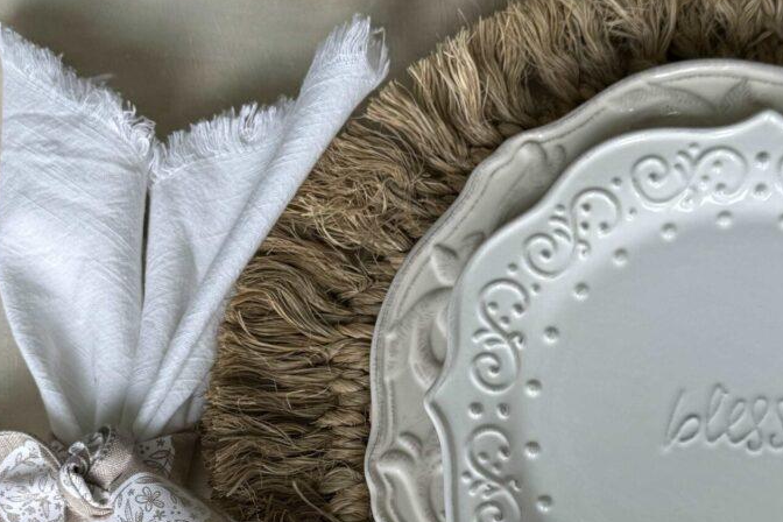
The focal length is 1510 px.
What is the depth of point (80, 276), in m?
0.52
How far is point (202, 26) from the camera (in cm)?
55.5
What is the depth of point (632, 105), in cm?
50.9
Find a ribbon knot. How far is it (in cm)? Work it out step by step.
Pixel: (92, 472)
Edges: (76, 513), (108, 428)
Apparent size = sqrt((108 - 76)^2 + (513 - 428)^2) = 91 px
Actual size: about 3.0 cm
Distance = focal length * actual size / apparent size = 1510 * 3.0 / 91 = 49.8 cm
